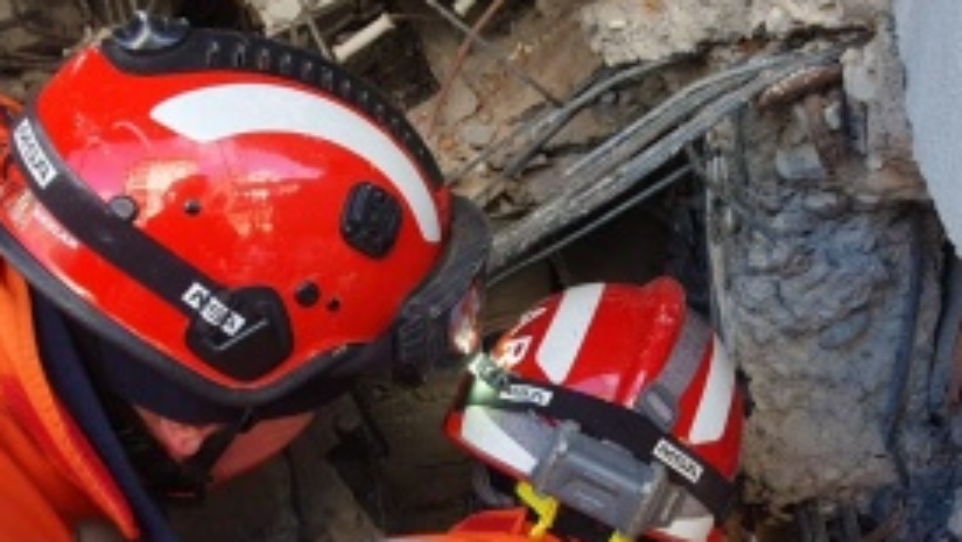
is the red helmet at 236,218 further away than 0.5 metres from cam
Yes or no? Yes
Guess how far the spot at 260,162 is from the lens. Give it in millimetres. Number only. 778
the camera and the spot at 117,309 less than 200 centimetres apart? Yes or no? Yes
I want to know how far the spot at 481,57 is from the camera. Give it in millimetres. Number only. 1242
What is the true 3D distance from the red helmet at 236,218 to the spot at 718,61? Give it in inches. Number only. 16.4
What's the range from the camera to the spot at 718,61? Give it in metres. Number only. 0.989
